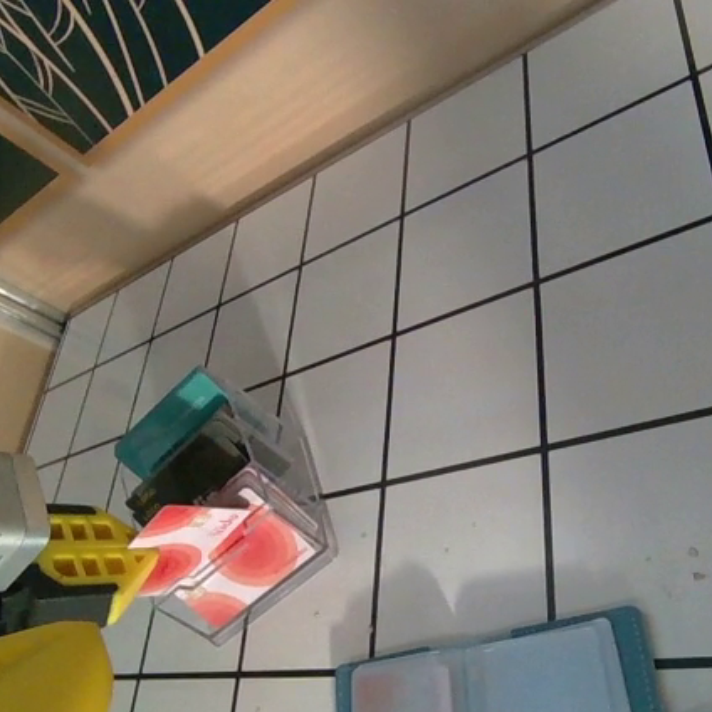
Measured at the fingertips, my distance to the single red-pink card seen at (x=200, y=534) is 0.283 m.
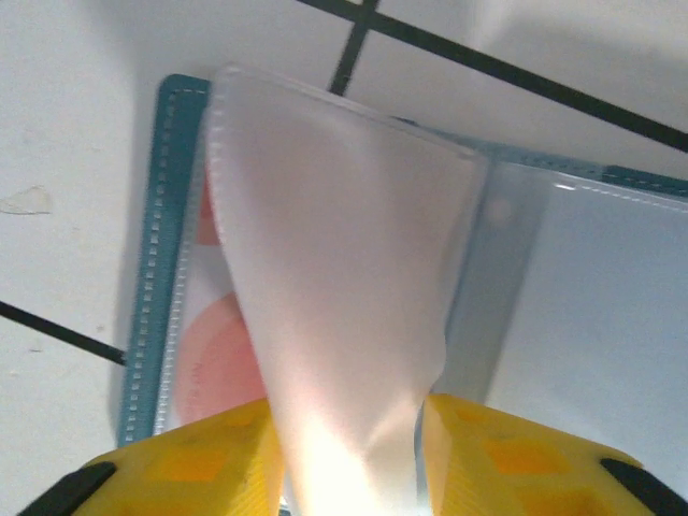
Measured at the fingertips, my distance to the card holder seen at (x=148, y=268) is 0.060 m.
